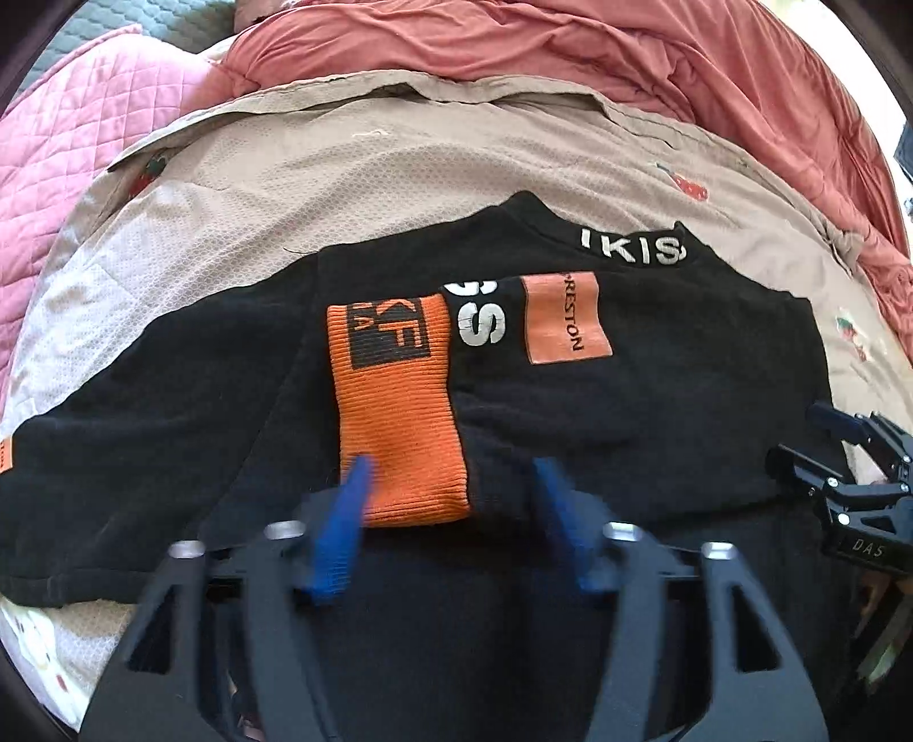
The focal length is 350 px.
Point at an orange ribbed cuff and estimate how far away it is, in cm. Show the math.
Pixel: (394, 411)
Endpoints: (339, 419), (451, 407)
Apparent span = √((451 − 339)² + (419 − 407)²) = 113 px
True span ≈ 4.1 cm
Depth = focal length × true span ÷ apparent span = 350 × 4.1 ÷ 113 = 12.7 cm
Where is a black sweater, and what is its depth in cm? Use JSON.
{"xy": [657, 411], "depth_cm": 14.0}
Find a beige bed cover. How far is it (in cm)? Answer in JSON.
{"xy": [343, 189], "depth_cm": 20.5}
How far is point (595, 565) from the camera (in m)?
0.069
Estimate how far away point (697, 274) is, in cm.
19.0
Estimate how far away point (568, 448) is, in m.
0.129
